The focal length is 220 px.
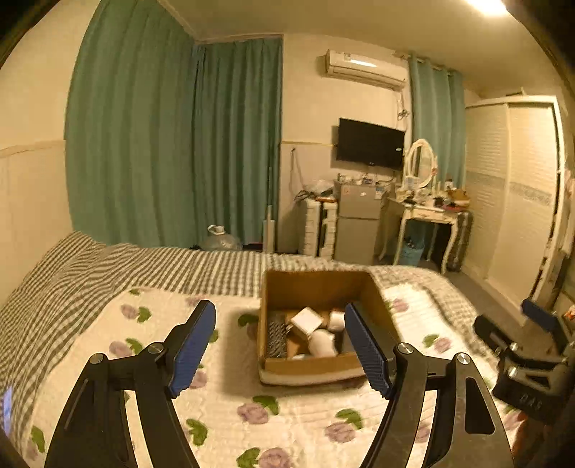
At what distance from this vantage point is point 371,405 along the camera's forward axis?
270 mm

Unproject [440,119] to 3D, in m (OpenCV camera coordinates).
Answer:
(1.830, -1.427, 1.675)

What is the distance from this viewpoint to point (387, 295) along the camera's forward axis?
48.4 cm

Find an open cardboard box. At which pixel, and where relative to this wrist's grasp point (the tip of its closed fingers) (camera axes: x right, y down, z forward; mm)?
(277, 288), offset (-2, 48, 297)

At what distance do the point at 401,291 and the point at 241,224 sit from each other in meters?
2.035

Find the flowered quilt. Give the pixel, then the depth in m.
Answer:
(230, 407), 0.264 m

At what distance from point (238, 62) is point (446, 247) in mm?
2986

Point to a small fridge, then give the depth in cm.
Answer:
(359,223), 189.0 cm

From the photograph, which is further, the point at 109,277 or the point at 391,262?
the point at 391,262

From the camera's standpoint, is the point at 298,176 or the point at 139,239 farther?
the point at 298,176

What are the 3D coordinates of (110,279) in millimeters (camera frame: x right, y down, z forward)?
(-430, 86, 444)

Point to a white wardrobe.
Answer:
[514, 187]

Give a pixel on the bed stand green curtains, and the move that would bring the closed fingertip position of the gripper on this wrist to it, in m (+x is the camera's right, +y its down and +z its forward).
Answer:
[173,144], offset (-0.916, -0.917, 1.493)

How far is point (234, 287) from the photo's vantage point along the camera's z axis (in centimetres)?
49.8

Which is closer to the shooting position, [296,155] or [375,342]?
[375,342]

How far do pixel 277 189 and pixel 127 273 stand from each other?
1.877 meters

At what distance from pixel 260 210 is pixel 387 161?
145.1 cm

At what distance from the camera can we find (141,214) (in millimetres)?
1300

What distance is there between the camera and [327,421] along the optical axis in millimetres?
253

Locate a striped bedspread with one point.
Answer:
[108,263]

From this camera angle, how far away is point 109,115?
0.807 meters

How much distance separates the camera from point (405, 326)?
404mm

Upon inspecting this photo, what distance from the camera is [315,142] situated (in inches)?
78.89
